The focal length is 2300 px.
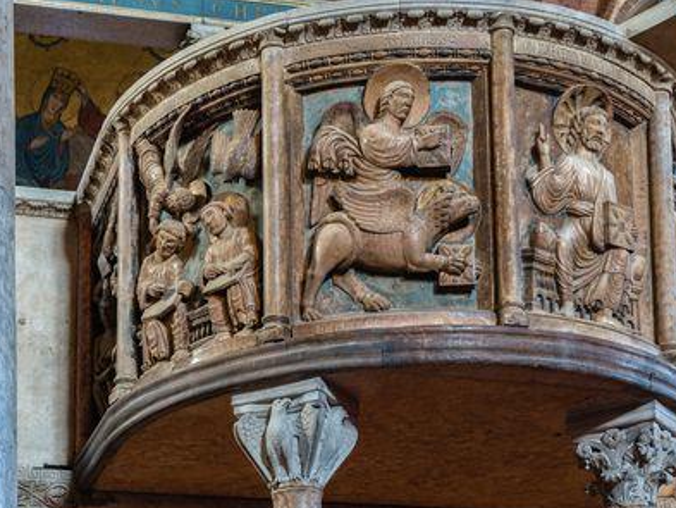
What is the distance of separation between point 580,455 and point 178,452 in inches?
68.9

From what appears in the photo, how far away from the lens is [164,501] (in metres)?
10.3

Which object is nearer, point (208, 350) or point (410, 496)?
point (208, 350)

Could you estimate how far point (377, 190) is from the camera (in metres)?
8.75

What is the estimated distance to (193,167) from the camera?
9.23 meters

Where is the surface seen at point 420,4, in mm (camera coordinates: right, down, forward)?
(319, -964, 8866)

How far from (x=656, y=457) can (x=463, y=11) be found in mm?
1898

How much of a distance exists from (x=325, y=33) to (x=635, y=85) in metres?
1.26

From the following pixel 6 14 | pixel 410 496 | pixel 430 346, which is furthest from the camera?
pixel 410 496

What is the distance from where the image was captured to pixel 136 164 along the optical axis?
9524mm

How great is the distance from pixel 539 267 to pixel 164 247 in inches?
61.6

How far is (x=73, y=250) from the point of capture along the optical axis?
33.7ft

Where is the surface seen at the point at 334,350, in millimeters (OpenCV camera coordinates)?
(-12, 356, 8546)

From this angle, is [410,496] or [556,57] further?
[410,496]

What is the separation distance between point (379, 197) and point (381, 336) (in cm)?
57

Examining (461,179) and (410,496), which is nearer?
(461,179)

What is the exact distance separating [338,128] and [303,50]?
0.35 meters

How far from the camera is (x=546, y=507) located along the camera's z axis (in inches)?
423

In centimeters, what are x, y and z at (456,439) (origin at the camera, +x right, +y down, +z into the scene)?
(50, 78, 965)

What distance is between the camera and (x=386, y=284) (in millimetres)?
8664

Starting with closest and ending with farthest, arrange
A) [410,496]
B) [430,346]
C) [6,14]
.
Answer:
[6,14] < [430,346] < [410,496]

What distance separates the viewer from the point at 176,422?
9269 mm

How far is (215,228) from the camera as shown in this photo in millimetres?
8964
